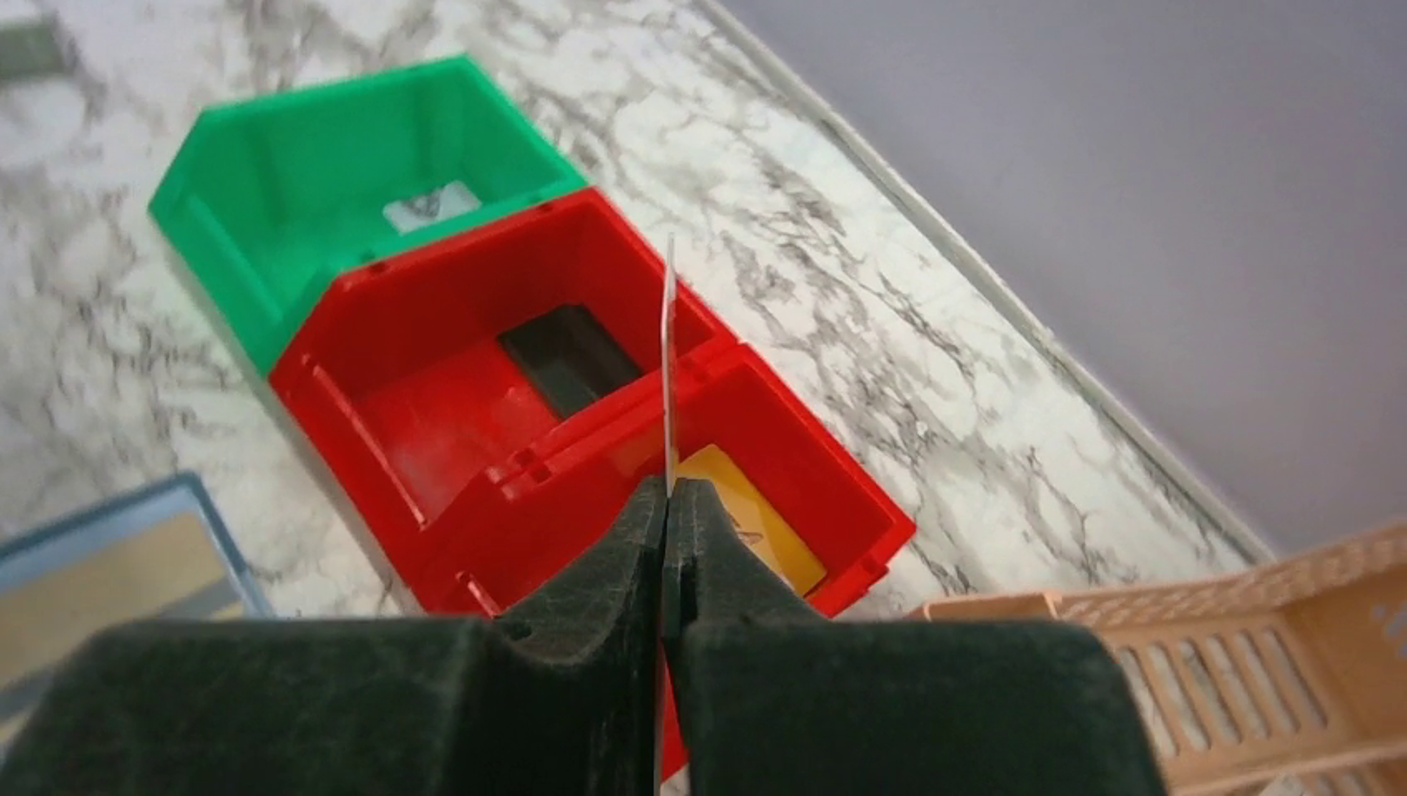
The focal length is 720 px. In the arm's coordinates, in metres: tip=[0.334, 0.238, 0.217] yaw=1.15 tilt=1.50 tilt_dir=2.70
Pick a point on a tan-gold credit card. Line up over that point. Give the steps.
Tan-gold credit card: pixel (774, 531)
Going straight down, the gripper lands at: (545, 709)
Gap right in the image ≈ 0.104 m
Gap up in the image ≈ 0.089 m
Image right, in the arm's axes = (cos(yaw), sin(yaw)) = (cos(1.15), sin(1.15)) = (0.408, 0.913)
Image up, in the arm's axes = (-sin(yaw), cos(yaw)) = (-0.913, 0.408)
Move = gap right × image right + gap up × image up = 0.104 × (0.408, 0.913) + 0.089 × (-0.913, 0.408) = (-0.039, 0.131) m
Goal = tip + move = (0.334, 0.238) + (-0.039, 0.131) = (0.295, 0.369) m
Length of the move = √((-0.039)² + 0.131²) = 0.137 m
Lined up to begin with (within 0.02 m)? 0.137 ≥ 0.02, so no
